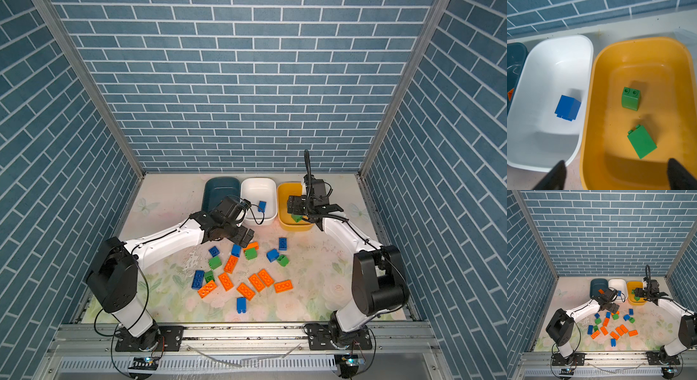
<question>Please report the distance between the lens and the spot at (693,80). I need it in centimeters. Number only.</question>
<answer>16.4</answer>
<question>Which is nearer in depth, the spot at (519,147) or the spot at (548,60)?</question>
<answer>spot at (519,147)</answer>
<question>Give the depth of the yellow tub seen at (645,57) relative to the camera. I need it in centimeters. Number only.</question>
<answer>24.4</answer>
<question>What's the distance to the spot at (659,168) from the camera position? I need it in centimeters. Number only.</question>
<answer>19.8</answer>
<question>Could you estimate how much farther the spot at (634,61) is from the camera than the spot at (587,104)? I need it in centimeters. Number only.</question>
<answer>5.1</answer>
